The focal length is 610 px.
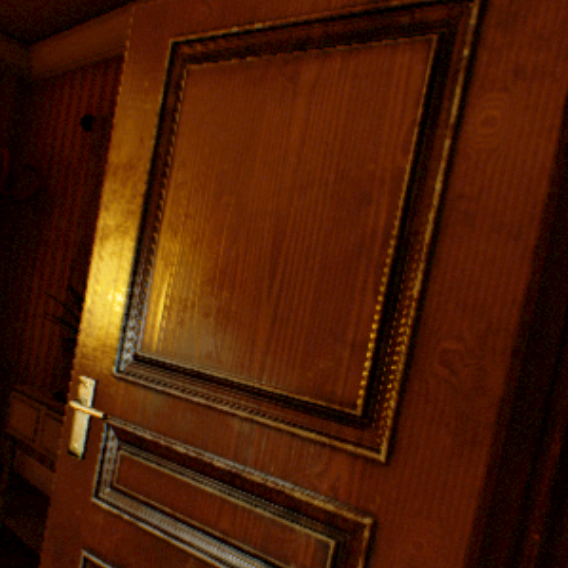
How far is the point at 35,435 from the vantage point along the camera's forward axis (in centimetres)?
294

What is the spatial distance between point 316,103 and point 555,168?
0.55 metres

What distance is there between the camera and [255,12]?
1585mm

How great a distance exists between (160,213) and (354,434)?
812mm

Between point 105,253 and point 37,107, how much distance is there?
3890 millimetres

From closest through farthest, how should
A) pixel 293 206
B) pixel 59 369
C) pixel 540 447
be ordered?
pixel 540 447, pixel 293 206, pixel 59 369

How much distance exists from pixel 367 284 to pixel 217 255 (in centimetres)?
43

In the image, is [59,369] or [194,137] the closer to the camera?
[194,137]

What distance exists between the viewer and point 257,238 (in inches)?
57.2

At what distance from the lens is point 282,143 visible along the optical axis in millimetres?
1456

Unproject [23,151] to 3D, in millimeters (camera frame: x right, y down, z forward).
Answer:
(-2107, -1033, 5215)

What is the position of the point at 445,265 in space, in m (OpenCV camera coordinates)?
(0.31, -0.03, 1.17)

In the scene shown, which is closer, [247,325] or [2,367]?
[247,325]

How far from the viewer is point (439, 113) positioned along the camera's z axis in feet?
4.08

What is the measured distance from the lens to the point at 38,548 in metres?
2.82

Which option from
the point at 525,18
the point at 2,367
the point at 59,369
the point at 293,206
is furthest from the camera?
the point at 2,367

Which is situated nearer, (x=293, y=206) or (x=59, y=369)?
(x=293, y=206)

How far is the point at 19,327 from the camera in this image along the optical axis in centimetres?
480

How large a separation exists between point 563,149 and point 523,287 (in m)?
0.26

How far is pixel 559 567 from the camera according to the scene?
1.04 m

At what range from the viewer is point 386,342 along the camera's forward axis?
1.22m

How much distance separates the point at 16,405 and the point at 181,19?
224cm

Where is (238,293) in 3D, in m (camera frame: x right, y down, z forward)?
(-0.11, 0.03, 1.46)
